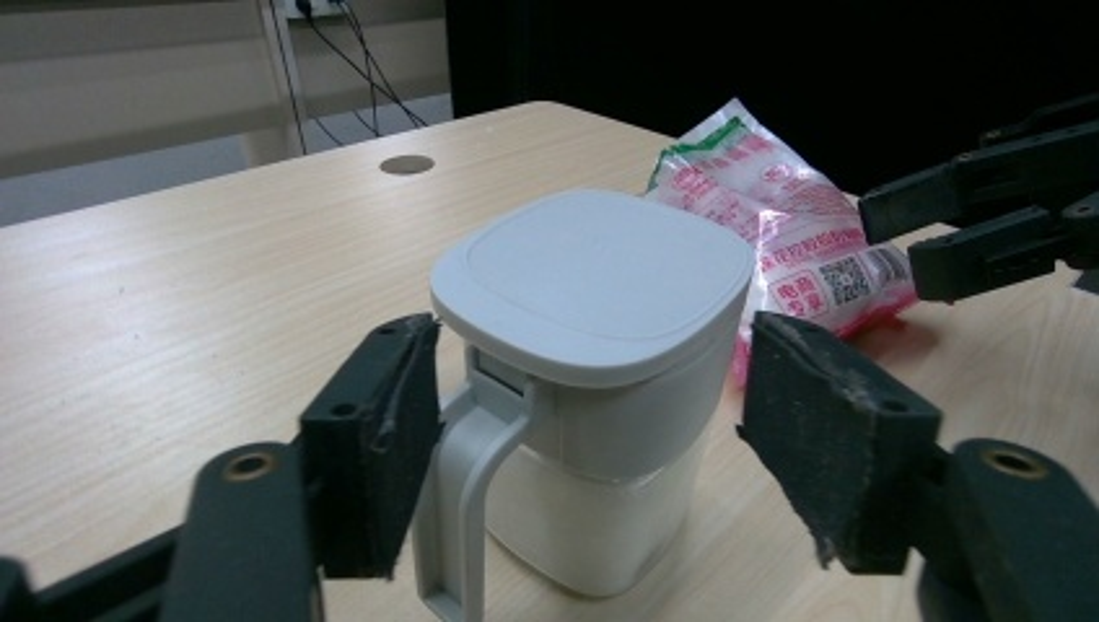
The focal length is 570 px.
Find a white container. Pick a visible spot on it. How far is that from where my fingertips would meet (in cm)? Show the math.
Where the fingertips would meet: at (597, 348), depth ≈ 11.4 cm
White container: at (589, 291), depth ≈ 14.3 cm
Ahead = object depth − fingertip depth = 14.3 − 11.4 = 2.9 cm
Right of the fingertips ≈ 0.0 cm
Down from the fingertips ≈ -1.3 cm
Straight-line distance = √(ahead² + right² + down²) = √(2.9² + 0.0² + (-1.3)²) = 3.2 cm
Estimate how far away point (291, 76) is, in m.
1.30
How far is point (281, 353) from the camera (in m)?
0.29
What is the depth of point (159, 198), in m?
0.43
